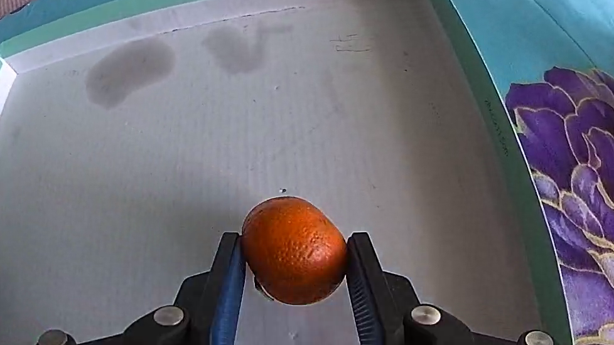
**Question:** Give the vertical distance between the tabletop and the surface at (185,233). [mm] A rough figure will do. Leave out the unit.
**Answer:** 0

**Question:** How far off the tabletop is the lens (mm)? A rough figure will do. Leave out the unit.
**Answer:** 142

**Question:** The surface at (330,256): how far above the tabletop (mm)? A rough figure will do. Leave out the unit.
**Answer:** 33

